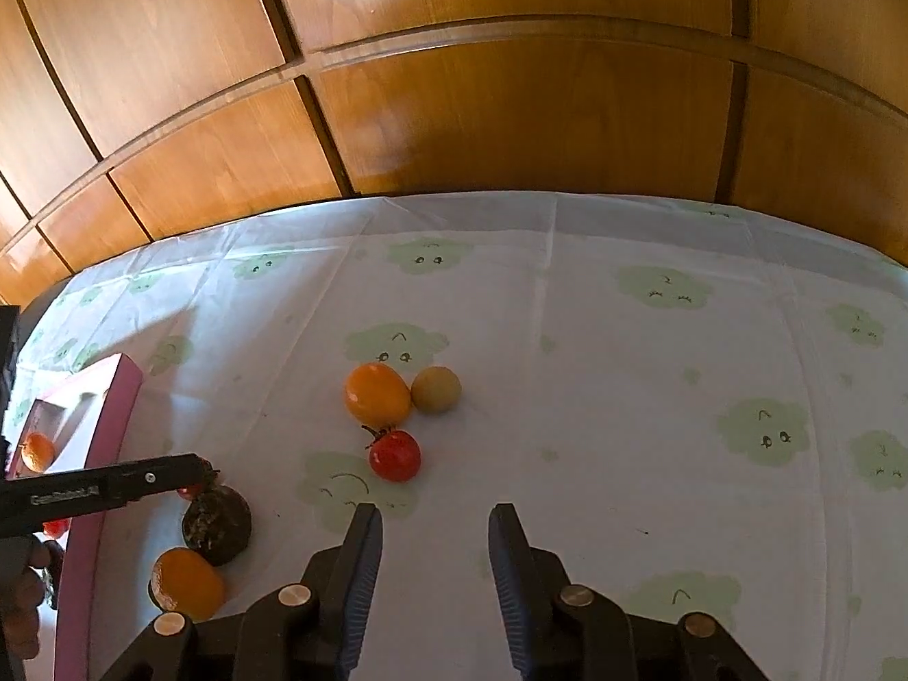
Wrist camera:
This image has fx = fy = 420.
Is the 1 centimetre opening of the gripper wide enough for the small red tomato located at 395,451?
A) Yes B) No
B

Where the orange located at 376,396 currently is, that's where the beige fruit located at 437,390 should go; what's the move in the camera's left/right, up/down and forward/back directions?
A) left: 3.2 centimetres, then down: 0.3 centimetres, then back: 0.5 centimetres B) right: 3.2 centimetres, then down: 0.3 centimetres, then back: 0.5 centimetres
A

Can you confirm whether the orange located at 376,396 is narrower than 9 centimetres?
A) Yes B) No
A

If the beige fruit located at 437,390 marks the destination, how far should the small red tomato located at 395,451 travel left/right, up/down and forward/back as the camera sees it?
A) right: 2.0 centimetres, then down: 3.1 centimetres, then forward: 1.7 centimetres B) right: 2.0 centimetres, then up: 3.1 centimetres, then forward: 1.7 centimetres C) left: 2.0 centimetres, then down: 3.1 centimetres, then forward: 1.7 centimetres D) left: 2.0 centimetres, then up: 3.1 centimetres, then forward: 1.7 centimetres
B

Is the 6.1 centimetres finger gap wide enough to fit the beige fruit located at 437,390?
A) Yes B) No
A

